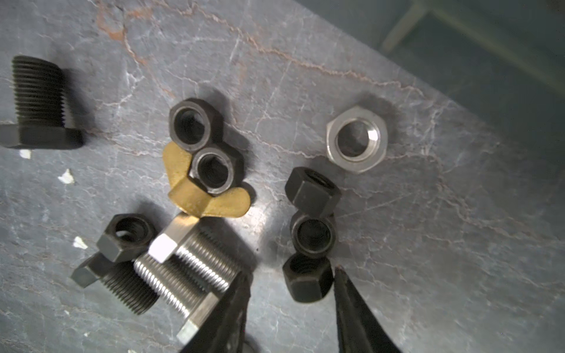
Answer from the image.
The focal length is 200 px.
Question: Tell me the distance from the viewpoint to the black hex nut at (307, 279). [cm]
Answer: approx. 8.8cm

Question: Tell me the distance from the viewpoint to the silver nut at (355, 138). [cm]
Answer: approx. 9.0cm

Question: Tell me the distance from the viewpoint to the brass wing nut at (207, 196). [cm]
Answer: approx. 9.4cm

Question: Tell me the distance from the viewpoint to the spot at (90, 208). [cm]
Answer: approx. 12.1cm

